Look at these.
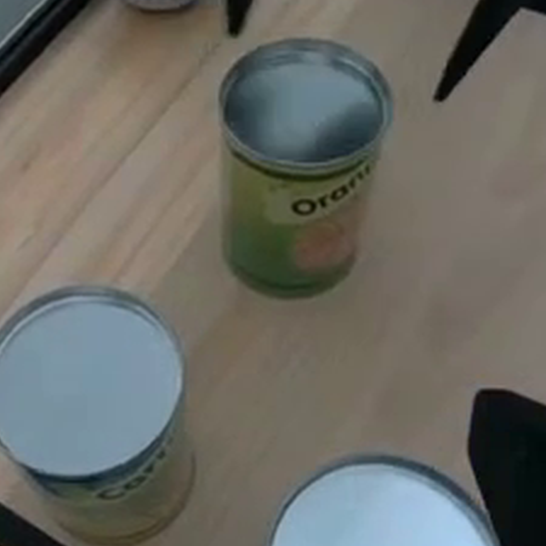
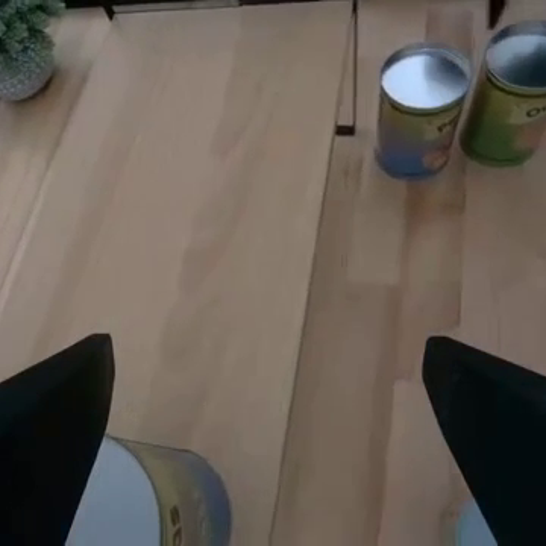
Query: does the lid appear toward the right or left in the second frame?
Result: right
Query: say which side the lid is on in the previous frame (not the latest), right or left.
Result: left
